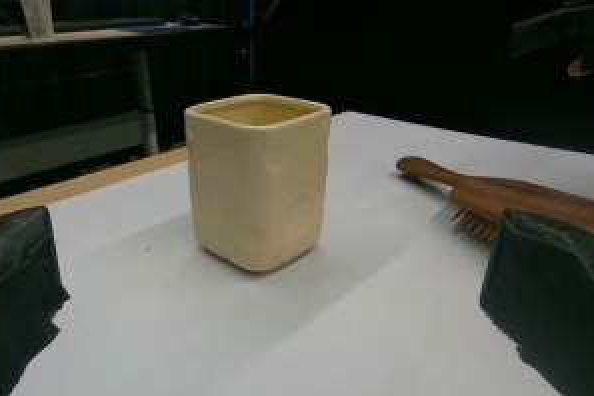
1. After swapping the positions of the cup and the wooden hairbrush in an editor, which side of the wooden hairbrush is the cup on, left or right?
right
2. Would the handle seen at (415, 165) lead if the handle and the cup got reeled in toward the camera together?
no
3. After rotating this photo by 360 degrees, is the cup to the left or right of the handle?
left
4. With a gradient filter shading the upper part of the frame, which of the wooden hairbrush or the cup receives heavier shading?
the cup
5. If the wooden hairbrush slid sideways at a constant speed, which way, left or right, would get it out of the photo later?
left
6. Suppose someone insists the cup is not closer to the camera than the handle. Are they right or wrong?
wrong
